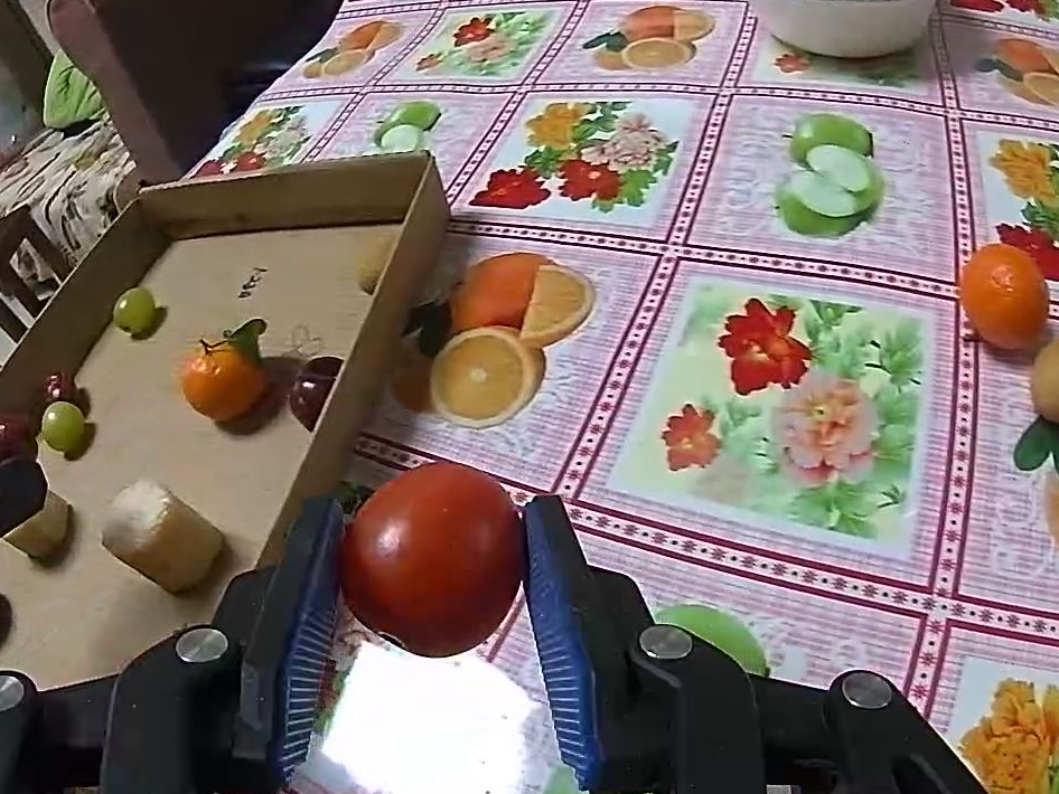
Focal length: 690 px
**Question:** For the box located at (255, 246) to reach the smooth red fruit located at (437, 548), which depth direction relative to the camera is needed: farther or closer?
[1] farther [2] closer
**Answer:** 2

**Question:** The box located at (255, 246) is the destination. Which way should the smooth red fruit located at (437, 548) be pushed: left or right?
[1] right [2] left
**Answer:** 2

**Question:** Is the smooth red fruit located at (437, 548) down or up from the box located at (255, 246) as it appears in the image?
[1] up [2] down
**Answer:** 2

**Question:** Does the smooth red fruit located at (437, 548) span more than 2 centimeters in width?
[1] Yes [2] No
**Answer:** 1

